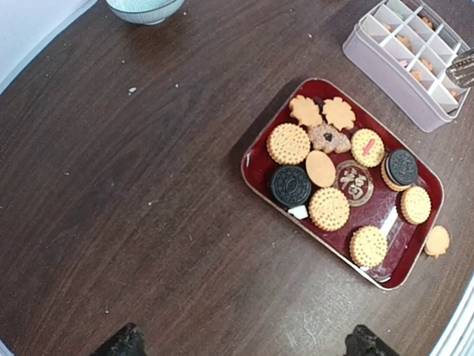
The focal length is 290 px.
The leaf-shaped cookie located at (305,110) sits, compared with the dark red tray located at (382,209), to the left in the photo.
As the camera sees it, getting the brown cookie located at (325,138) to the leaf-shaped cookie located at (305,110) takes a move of 2.4 cm left, 3.3 cm up and 0.2 cm back.
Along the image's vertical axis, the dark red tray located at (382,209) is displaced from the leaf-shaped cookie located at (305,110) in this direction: down.
